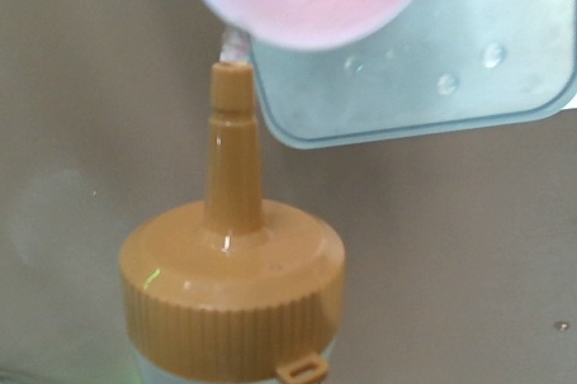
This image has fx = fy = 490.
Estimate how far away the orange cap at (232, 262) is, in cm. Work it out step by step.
Actual span ≈ 5.9 cm
Edge pixels: (221, 381), (250, 69)
Apparent span = sqrt((250 - 221)^2 + (381 - 69)^2) = 313 px
Depth = focal length * actual span / apparent span = 490 * 5.9 / 313 = 9.2 cm
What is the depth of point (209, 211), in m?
0.10
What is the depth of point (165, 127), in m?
0.32
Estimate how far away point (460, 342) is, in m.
0.35
